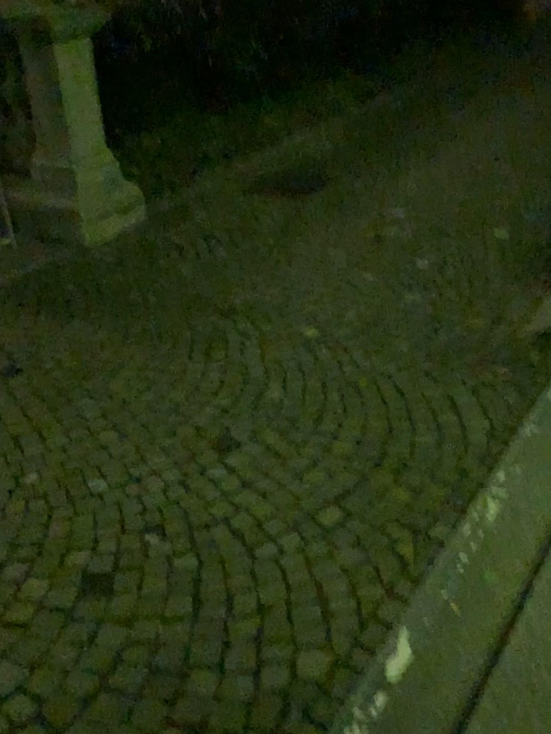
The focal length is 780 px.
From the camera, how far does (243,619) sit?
2.35 meters

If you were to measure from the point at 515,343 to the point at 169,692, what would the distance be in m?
2.41

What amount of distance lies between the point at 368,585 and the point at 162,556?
71cm

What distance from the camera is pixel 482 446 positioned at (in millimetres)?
3032

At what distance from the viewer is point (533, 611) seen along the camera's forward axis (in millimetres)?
2035

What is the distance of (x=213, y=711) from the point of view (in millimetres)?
2077

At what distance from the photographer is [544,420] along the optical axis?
3085 millimetres

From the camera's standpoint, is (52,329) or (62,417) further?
(52,329)

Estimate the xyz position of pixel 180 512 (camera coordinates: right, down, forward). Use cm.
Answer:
(-35, 54, 285)

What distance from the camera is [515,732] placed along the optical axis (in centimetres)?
172

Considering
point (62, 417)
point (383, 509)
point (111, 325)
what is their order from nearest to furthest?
1. point (383, 509)
2. point (62, 417)
3. point (111, 325)

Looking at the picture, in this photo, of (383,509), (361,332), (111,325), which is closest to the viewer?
(383,509)

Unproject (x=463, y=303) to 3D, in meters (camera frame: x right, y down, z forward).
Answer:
(1.03, -0.35, 4.23)

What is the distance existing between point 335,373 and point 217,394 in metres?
0.56

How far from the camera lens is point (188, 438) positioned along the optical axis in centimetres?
326

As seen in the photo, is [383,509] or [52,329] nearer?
[383,509]

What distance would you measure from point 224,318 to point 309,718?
99.6 inches

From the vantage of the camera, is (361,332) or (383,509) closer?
(383,509)

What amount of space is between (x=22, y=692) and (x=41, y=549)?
604mm

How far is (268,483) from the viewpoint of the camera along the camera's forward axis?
298 centimetres

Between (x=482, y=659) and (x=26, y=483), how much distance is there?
1.87 m

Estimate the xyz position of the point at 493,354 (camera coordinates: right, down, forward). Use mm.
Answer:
(1045, -59, 3696)

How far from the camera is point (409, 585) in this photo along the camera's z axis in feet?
7.81
